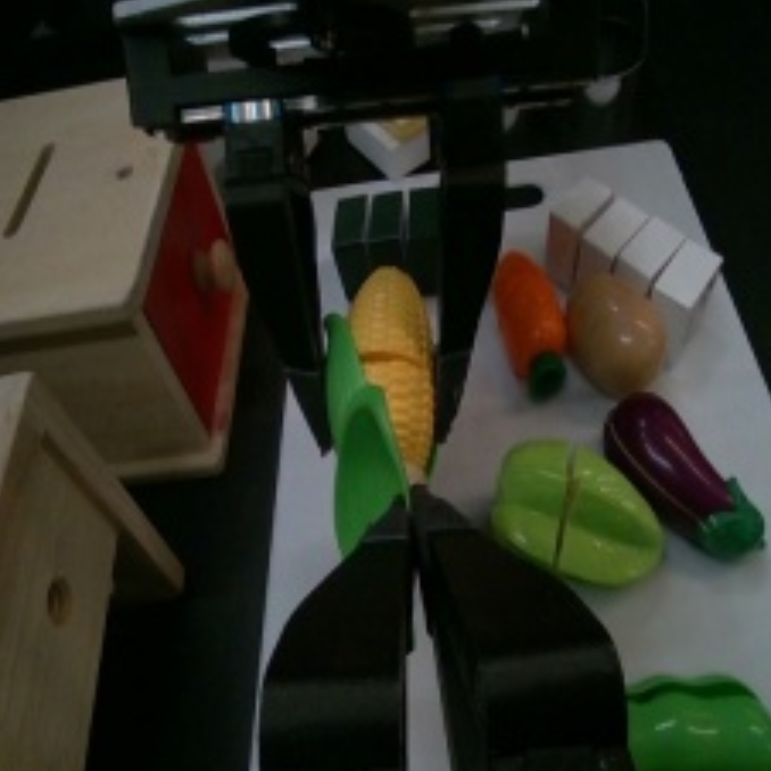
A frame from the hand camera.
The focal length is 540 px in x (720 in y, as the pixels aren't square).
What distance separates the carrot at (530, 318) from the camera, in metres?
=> 0.270 m
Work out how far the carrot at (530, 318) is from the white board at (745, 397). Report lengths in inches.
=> 4.3 in
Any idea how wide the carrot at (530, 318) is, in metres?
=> 0.029 m
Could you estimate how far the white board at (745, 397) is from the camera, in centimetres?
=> 26.2 cm
